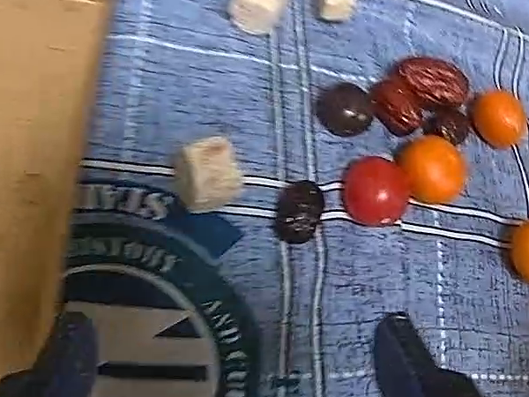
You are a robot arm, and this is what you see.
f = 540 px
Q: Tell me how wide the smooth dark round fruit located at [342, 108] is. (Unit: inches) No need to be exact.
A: Roughly 1 in
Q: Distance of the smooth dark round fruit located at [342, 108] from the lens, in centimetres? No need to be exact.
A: Roughly 25 cm
